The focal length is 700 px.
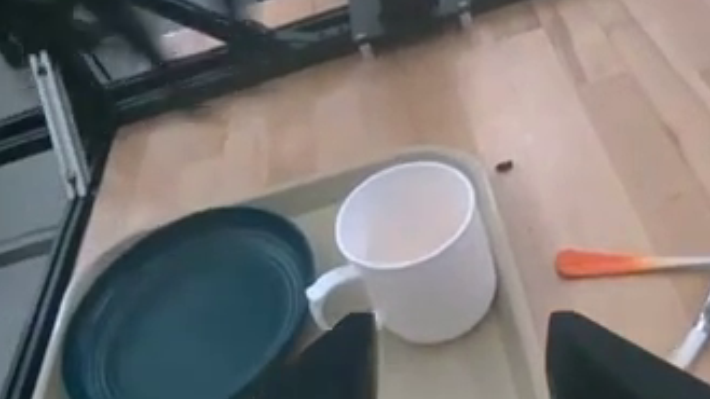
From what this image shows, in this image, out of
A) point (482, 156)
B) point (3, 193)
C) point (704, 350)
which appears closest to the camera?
point (704, 350)

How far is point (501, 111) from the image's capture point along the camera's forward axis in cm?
60.6

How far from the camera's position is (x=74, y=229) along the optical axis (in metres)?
0.692

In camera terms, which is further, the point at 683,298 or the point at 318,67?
the point at 318,67

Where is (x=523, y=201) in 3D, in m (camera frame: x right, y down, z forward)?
(0.128, 0.002, 0.518)

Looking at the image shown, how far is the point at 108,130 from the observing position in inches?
31.61

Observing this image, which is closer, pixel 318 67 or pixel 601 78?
pixel 601 78

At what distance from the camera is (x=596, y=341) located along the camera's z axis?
3.48 inches

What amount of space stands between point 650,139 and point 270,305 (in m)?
0.313

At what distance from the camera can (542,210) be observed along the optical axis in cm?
50.6

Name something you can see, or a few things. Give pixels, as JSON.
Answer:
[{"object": "white mug", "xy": [413, 246]}]

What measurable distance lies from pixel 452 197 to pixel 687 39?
1.044 ft

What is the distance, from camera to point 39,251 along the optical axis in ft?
7.710

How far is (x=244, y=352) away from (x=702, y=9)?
1.632 feet

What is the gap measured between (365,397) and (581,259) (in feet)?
1.318

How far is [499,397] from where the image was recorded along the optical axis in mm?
403

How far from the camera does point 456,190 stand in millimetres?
419

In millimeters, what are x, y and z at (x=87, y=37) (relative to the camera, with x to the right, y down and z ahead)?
(-99, -60, 267)
